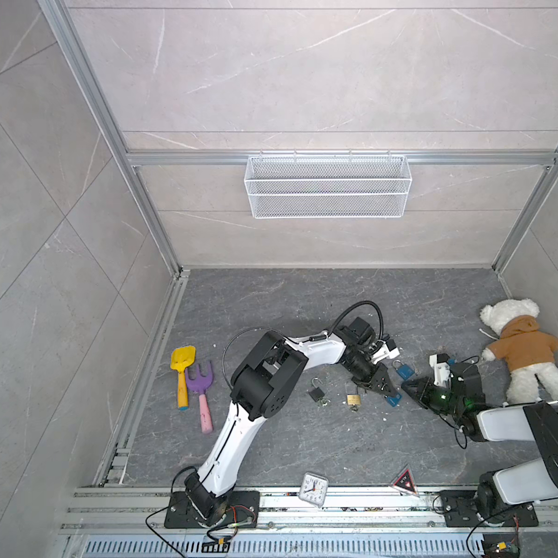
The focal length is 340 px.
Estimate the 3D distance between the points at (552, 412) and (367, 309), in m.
0.665
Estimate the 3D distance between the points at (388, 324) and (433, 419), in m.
0.314
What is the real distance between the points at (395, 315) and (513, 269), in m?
0.494
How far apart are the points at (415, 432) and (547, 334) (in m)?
0.498
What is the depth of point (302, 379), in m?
0.956
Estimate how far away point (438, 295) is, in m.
1.156
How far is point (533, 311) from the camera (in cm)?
100.7
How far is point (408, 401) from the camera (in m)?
0.913
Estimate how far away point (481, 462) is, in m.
0.821
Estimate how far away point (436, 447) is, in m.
0.838
